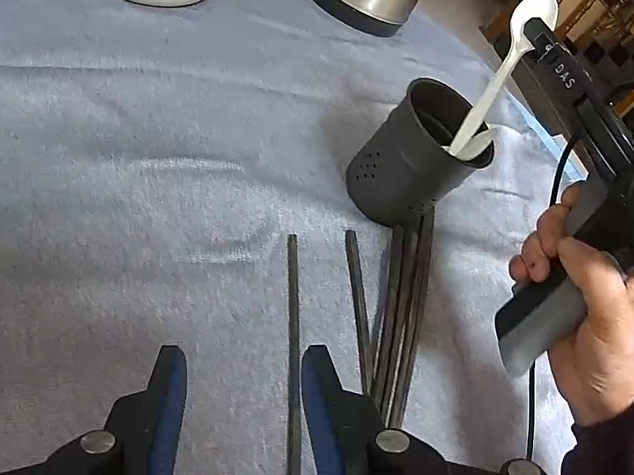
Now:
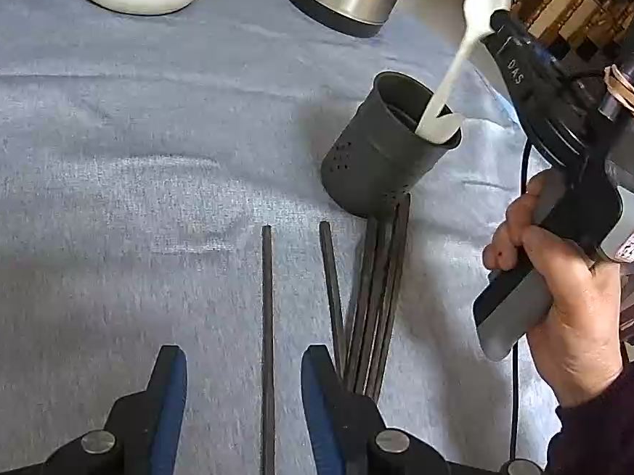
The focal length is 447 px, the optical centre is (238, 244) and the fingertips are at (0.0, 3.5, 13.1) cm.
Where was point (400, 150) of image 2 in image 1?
[430, 164]
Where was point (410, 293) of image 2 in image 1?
[434, 305]
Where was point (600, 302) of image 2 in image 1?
[632, 317]
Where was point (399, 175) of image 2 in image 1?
[428, 188]
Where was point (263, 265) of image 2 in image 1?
[288, 277]
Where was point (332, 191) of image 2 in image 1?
[358, 199]
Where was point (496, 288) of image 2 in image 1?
[521, 300]
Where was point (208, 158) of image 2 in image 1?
[231, 161]
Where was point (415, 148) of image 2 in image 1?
[446, 163]
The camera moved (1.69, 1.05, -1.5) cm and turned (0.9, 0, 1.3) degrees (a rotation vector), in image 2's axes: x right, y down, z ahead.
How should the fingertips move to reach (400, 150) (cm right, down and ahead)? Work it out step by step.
Match in image 1: (430, 164)
Lens distortion: too large to triangulate
Estimated depth ≈ 29.9 cm
Right of the camera ≈ 11.5 cm
Down from the camera ≈ -6.7 cm
From the fingertips = (right, down, depth) - fingertips = (11.5, -6.7, 29.9) - (0.0, 3.5, 13.1) = (11.5, -10.2, 16.8) cm
Is that point where the fingertips would close? no
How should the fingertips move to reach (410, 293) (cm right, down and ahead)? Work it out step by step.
Match in image 1: (434, 305)
Lens distortion: too large to triangulate
Estimated depth ≈ 33.4 cm
Right of the camera ≈ 13.6 cm
Down from the camera ≈ 3.9 cm
From the fingertips = (right, down, depth) - fingertips = (13.6, 3.9, 33.4) - (0.0, 3.5, 13.1) = (13.6, 0.4, 20.3) cm
Is that point where the fingertips would close? no
